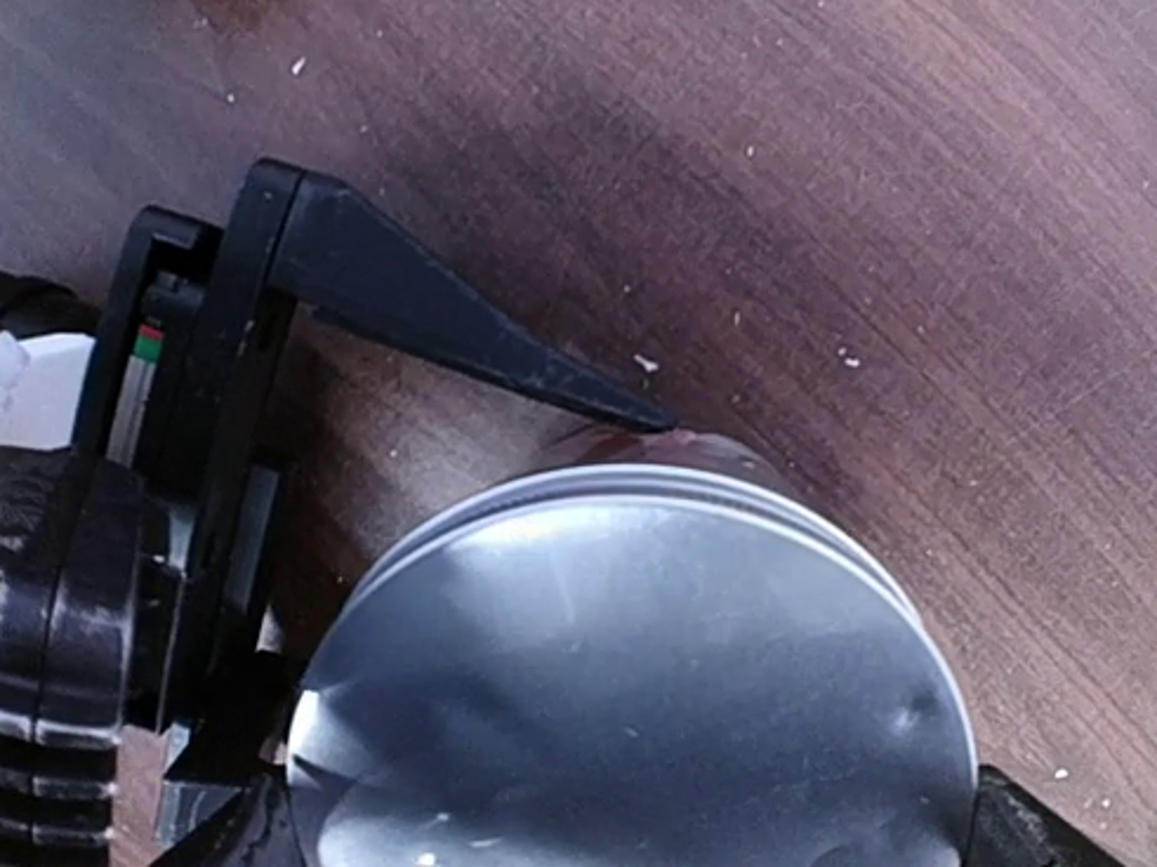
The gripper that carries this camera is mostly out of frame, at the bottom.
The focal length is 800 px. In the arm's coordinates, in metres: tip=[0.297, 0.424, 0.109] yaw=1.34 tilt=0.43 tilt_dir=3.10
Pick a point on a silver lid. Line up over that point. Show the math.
Silver lid: at (627, 717)
Spot straight below the gripper: (627, 827)
Offset right in the image ~ 0.001 m
Offset up in the image ~ 0.020 m
Image right, in the arm's axes = (cos(yaw), sin(yaw)) = (cos(1.34), sin(1.34)) = (0.229, 0.973)
Image up, in the arm's axes = (-sin(yaw), cos(yaw)) = (-0.973, 0.229)
Move = offset right * image right + offset up * image up = 0.001 * (0.229, 0.973) + 0.020 * (-0.973, 0.229) = (-0.019, 0.006) m
New position = tip + move = (0.297, 0.424) + (-0.019, 0.006) = (0.278, 0.430) m
Length of the move = sqrt((-0.019)**2 + 0.006**2) = 0.01992 m
Lined up before the move (within 0.02 m)? 0.01992 < 0.02, so yes
